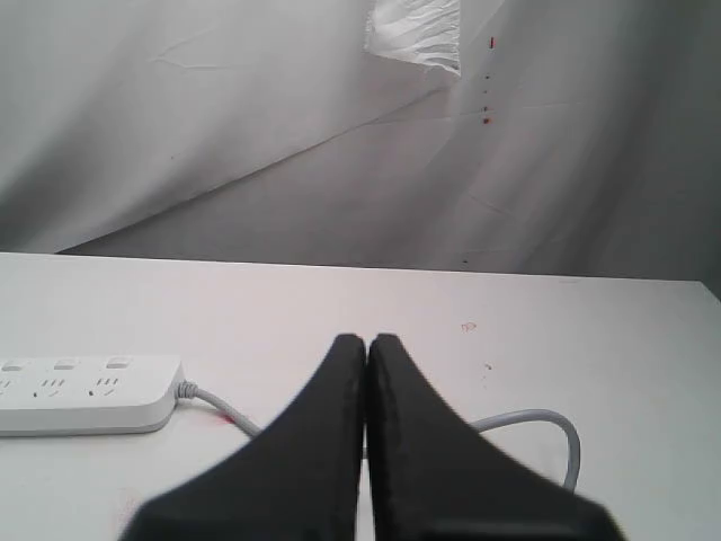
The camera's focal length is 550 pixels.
1. Along the optical axis, what's the offset from point (x=316, y=478) to point (x=653, y=366), in mm?
456 mm
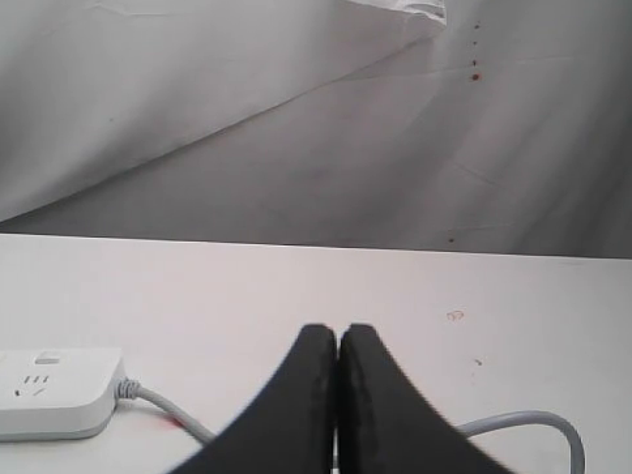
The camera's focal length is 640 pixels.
2. Along the optical axis, what's the offset from point (x=287, y=451) to point (x=165, y=180), in mm?
913 mm
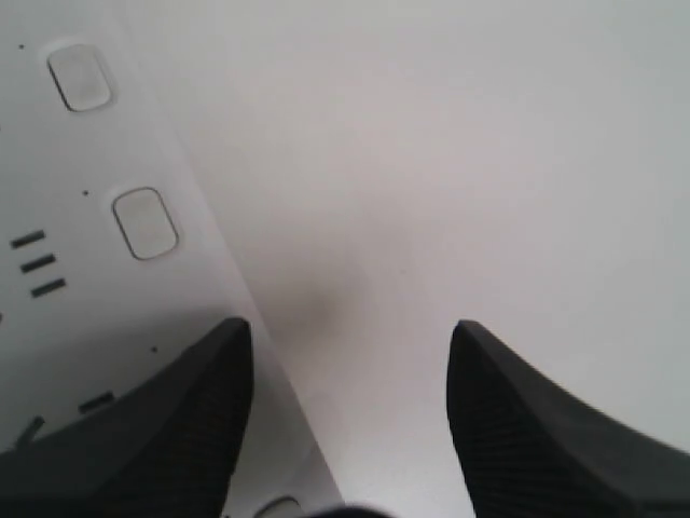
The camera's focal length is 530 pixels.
3. Along the optical axis, what's the offset from point (x=327, y=220) to point (x=650, y=182), in mm?
38 mm
